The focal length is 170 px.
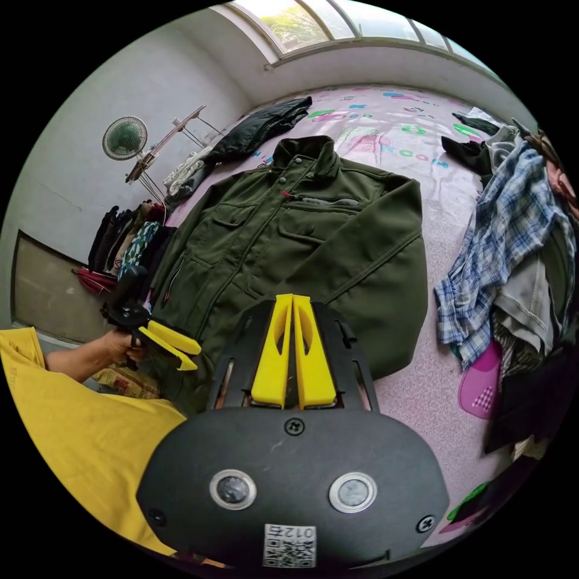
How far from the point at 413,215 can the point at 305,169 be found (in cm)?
26.4

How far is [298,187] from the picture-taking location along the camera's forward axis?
1.030ft

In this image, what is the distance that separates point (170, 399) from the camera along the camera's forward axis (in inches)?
11.36

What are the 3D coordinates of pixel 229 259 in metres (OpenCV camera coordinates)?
(-0.120, -0.070, 0.315)

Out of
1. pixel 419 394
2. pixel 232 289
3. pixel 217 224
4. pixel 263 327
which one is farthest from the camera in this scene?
pixel 217 224

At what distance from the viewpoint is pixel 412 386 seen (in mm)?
168

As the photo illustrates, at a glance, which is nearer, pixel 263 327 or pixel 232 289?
pixel 263 327

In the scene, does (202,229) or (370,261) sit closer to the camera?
(370,261)

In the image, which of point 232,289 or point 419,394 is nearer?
point 419,394

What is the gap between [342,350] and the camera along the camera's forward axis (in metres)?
0.076

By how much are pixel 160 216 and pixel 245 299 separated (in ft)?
3.102

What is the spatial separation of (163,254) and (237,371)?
0.680 meters

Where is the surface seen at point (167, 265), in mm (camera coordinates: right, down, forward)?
(-369, -90, 424)

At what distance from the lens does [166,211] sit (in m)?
0.717

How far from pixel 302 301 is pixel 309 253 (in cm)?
16.4

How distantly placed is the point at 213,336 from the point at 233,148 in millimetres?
709

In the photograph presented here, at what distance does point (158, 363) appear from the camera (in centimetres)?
32.4

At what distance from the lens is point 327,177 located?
0.290 meters

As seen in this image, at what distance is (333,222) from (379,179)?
0.149 meters

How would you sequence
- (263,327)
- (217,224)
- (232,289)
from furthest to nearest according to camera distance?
(217,224) → (232,289) → (263,327)

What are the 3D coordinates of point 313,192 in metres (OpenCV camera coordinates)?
(0.047, -0.204, 0.297)

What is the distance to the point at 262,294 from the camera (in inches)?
10.62

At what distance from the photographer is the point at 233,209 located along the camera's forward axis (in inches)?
15.47
